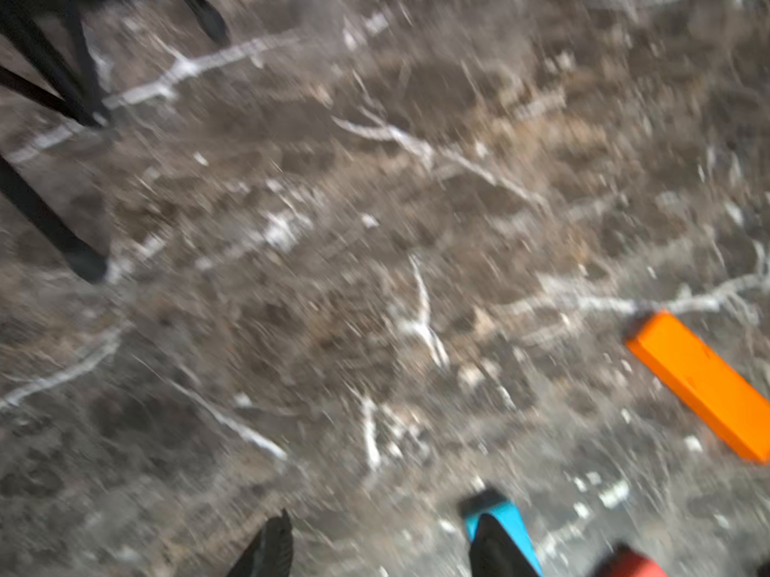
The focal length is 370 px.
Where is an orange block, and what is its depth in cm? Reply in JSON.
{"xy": [749, 423], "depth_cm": 21.3}
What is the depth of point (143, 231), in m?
0.264
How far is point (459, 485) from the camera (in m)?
0.218
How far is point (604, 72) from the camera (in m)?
0.297
